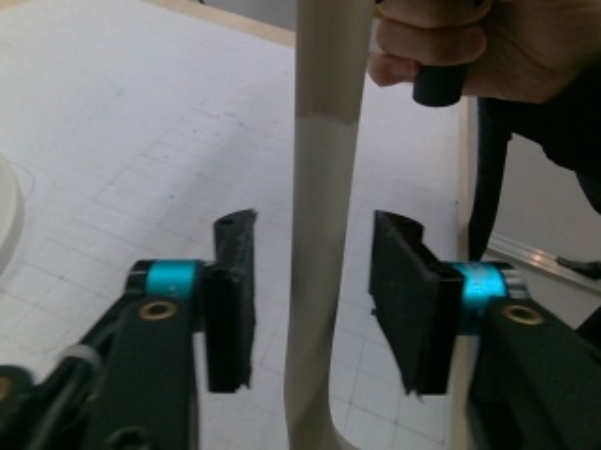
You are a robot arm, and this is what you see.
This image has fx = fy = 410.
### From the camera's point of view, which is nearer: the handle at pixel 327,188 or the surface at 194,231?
The handle at pixel 327,188

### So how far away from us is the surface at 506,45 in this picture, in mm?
208mm

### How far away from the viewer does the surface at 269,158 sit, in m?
0.328m

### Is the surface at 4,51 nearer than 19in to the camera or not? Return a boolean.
True

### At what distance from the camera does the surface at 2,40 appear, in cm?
37.2cm

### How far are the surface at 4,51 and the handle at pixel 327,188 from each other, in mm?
424mm

